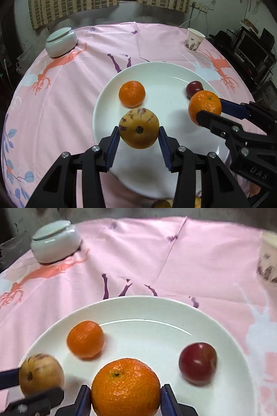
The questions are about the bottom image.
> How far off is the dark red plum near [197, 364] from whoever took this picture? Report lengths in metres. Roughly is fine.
0.17
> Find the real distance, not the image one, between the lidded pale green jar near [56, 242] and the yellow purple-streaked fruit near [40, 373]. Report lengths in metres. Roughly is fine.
0.39
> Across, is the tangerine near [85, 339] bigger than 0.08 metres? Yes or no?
No
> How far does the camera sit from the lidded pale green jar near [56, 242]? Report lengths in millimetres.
418
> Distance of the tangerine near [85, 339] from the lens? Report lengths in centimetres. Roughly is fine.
22
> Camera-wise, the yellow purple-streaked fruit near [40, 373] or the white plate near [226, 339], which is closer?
yellow purple-streaked fruit
